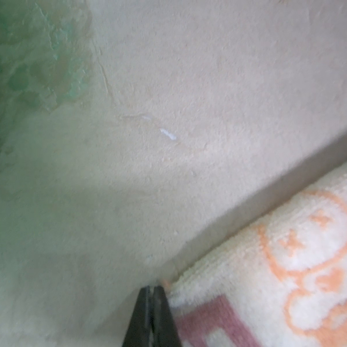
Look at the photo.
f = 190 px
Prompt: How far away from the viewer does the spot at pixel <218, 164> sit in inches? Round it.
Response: 4 in, roughly.

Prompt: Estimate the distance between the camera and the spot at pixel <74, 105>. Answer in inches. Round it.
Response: Somewhere near 4 in.

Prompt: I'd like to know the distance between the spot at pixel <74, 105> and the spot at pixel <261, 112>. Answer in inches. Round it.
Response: Estimated: 4 in.

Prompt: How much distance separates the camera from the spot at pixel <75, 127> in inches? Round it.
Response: I'd say 4 in.

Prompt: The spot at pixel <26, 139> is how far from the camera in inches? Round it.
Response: The camera is 4 in from the spot at pixel <26, 139>.

